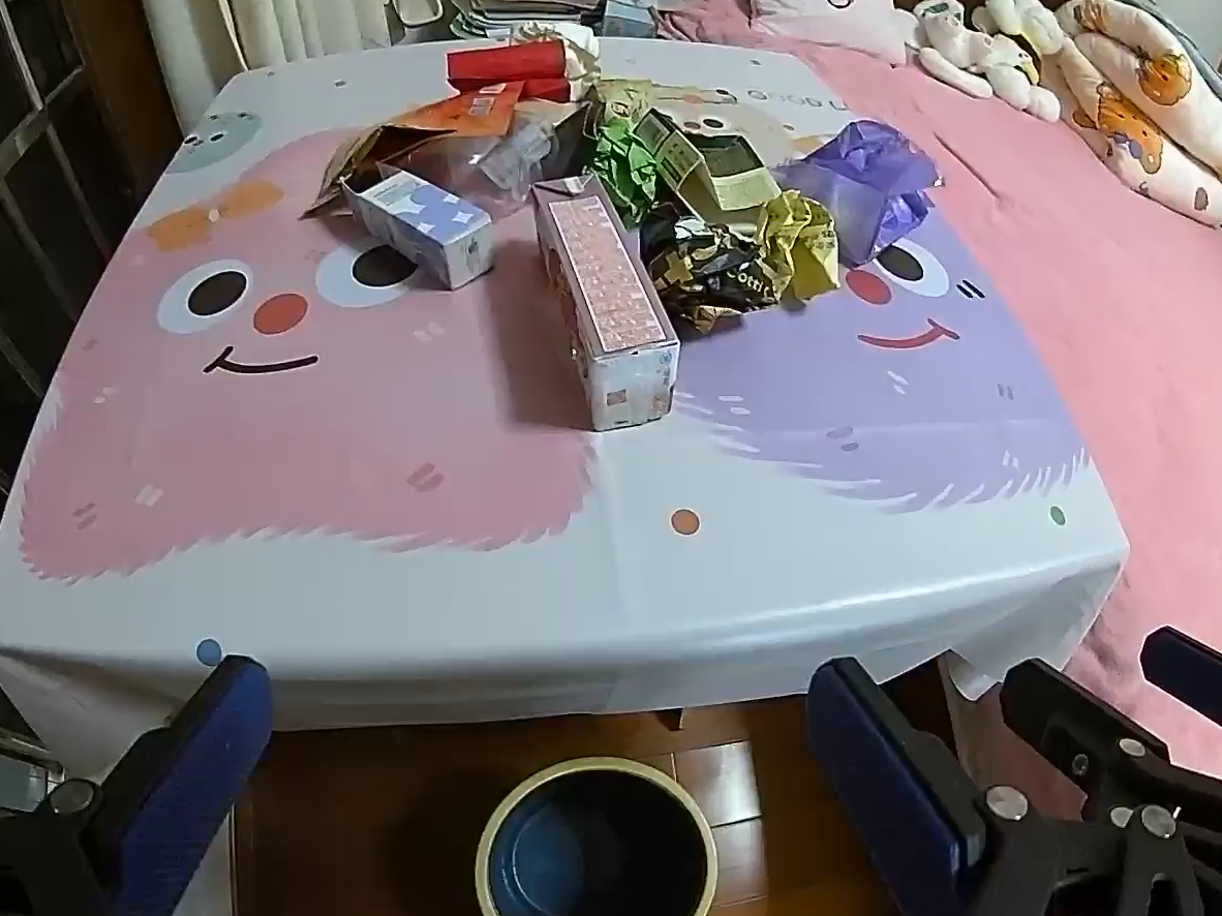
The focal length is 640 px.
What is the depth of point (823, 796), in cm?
77.8
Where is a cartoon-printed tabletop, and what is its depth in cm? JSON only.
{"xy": [431, 508], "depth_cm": 27.6}
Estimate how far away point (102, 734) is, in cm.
32.3
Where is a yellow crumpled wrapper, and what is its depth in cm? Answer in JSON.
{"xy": [803, 239], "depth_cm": 33.0}
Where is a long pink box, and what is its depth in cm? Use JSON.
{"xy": [606, 301], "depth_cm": 27.0}
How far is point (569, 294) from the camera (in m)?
0.280
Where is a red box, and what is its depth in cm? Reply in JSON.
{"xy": [503, 63], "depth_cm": 39.5}
